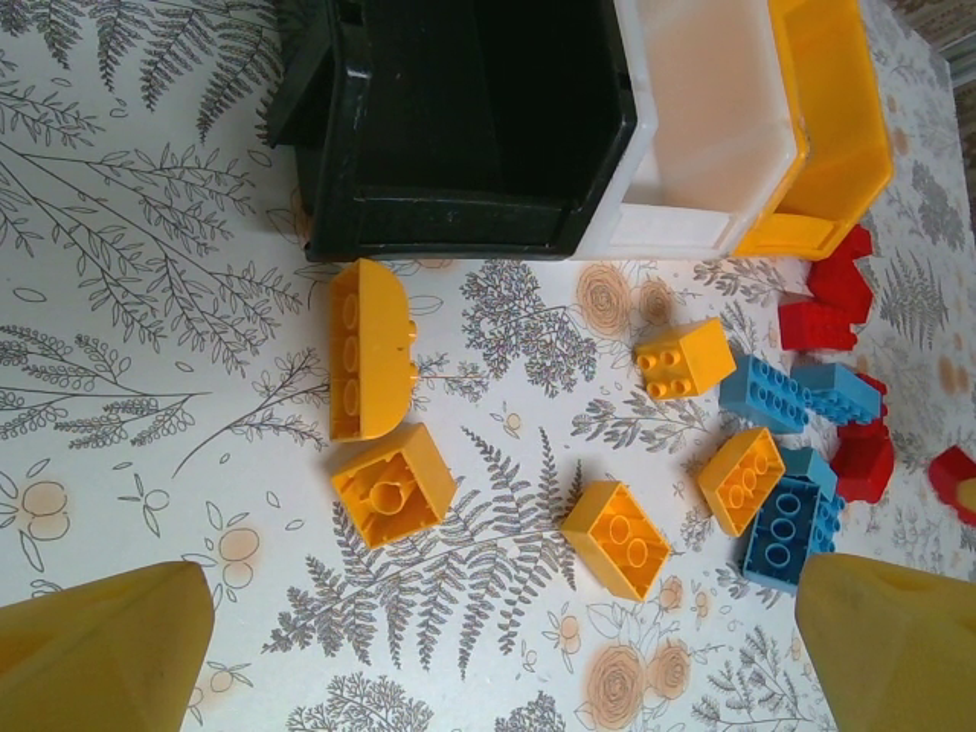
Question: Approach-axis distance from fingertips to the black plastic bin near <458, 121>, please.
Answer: approx. 22.9 centimetres

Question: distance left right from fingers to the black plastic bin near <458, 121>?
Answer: 1.9 centimetres left

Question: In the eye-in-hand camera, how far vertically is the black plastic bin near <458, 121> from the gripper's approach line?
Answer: 5.4 centimetres up

